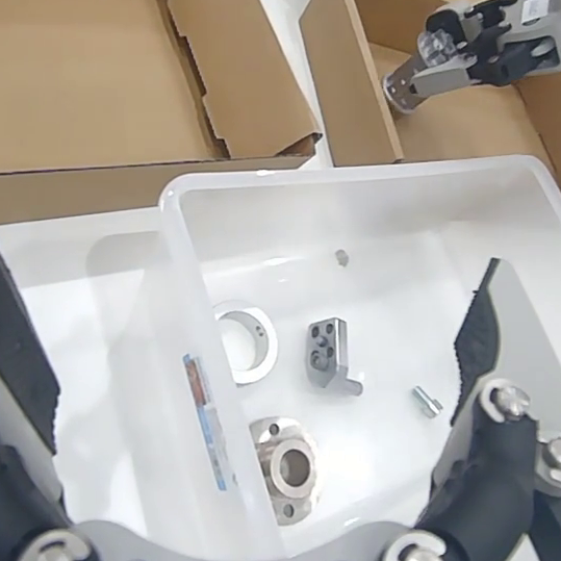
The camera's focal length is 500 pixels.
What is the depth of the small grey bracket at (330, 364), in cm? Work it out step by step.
Physical span ~ 4.6 cm
Opposite edges: (319, 321), (338, 393)
Apparent span = sqrt((338 - 319)**2 + (393 - 321)**2) = 74 px
Depth = focal length * physical span / apparent span = 500 * 4.6 / 74 = 31.1 cm
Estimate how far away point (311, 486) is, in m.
0.271
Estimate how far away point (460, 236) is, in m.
0.410
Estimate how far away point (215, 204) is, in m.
0.252
